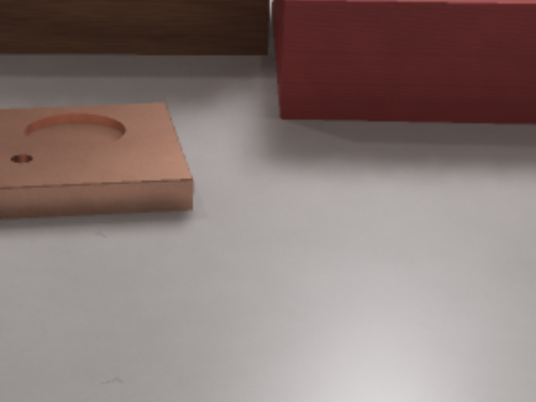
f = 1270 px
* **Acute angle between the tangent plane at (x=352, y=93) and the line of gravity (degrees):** 0
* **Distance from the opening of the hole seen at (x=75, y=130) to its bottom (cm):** 0.3
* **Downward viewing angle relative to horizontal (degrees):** 24
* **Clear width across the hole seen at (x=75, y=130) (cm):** 3.4
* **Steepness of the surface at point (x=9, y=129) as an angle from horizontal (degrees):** 0
